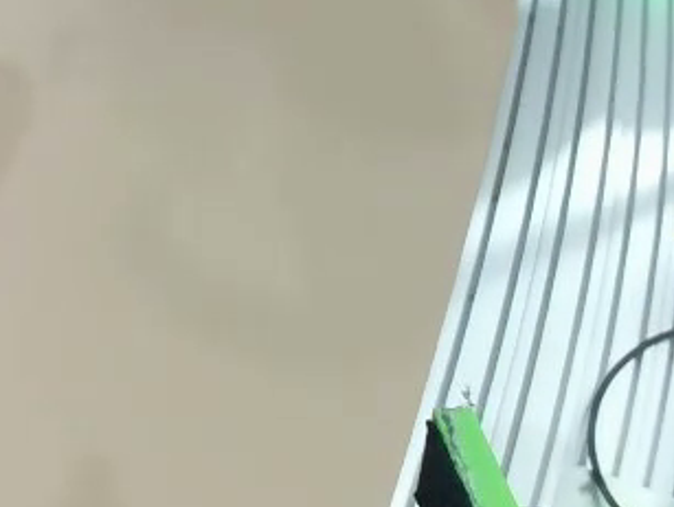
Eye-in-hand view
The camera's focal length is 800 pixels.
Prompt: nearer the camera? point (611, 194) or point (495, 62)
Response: Going with point (495, 62).

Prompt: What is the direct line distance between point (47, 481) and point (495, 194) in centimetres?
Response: I get 42.4 centimetres.

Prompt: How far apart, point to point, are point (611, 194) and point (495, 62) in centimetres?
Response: Just about 21.6 centimetres.

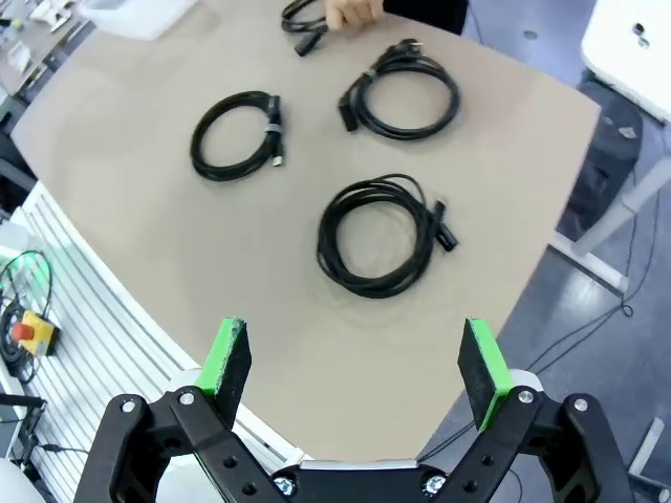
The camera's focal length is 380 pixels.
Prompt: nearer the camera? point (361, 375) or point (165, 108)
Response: Going with point (361, 375).

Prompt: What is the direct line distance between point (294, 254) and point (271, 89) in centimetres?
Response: I get 27.4 centimetres.

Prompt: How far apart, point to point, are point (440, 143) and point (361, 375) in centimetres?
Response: Just about 29.8 centimetres.

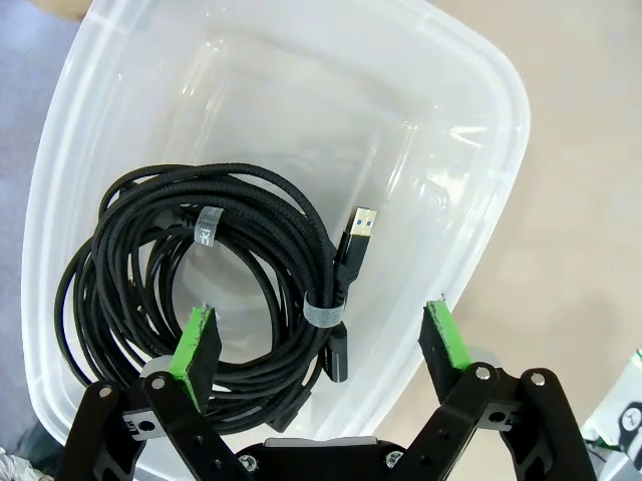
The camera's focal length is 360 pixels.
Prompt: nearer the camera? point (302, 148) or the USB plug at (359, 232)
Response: Going with the USB plug at (359, 232).

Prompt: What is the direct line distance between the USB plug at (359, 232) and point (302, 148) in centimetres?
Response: I get 10.5 centimetres.

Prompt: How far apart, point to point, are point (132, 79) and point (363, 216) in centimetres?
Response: Just about 15.4 centimetres.

